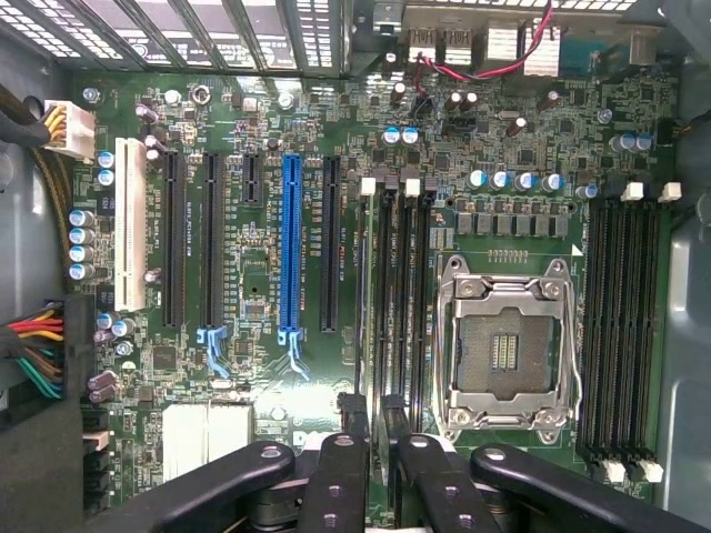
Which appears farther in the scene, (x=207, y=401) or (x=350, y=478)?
(x=207, y=401)

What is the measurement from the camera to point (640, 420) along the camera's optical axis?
240 mm

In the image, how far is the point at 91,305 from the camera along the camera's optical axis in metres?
0.225

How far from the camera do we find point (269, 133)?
0.229m

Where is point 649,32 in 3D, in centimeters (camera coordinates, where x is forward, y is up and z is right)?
(20.7, 11.5, 14.1)

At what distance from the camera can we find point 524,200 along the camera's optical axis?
0.235 meters

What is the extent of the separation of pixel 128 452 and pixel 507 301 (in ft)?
0.717

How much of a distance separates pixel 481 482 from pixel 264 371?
0.517 ft

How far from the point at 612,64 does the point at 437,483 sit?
235mm

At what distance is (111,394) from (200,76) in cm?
17.5

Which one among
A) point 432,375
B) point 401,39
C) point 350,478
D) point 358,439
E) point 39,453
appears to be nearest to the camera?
point 350,478

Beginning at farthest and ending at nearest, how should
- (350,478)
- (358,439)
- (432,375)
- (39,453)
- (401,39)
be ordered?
(432,375), (401,39), (39,453), (358,439), (350,478)

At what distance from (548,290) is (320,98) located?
15.7 centimetres

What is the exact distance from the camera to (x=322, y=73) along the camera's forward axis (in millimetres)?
223

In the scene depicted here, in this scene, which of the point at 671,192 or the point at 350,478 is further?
the point at 671,192

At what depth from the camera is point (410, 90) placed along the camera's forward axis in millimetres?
229

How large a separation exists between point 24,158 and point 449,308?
218 mm

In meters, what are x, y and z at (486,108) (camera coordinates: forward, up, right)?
(0.232, 0.087, 0.070)

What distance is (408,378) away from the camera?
23.6 centimetres

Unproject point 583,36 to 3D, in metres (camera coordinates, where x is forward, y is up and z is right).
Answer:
(0.212, 0.116, 0.112)

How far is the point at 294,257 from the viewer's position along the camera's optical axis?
0.226 m

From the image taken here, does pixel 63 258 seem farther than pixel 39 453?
Yes

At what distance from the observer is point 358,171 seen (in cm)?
23.1
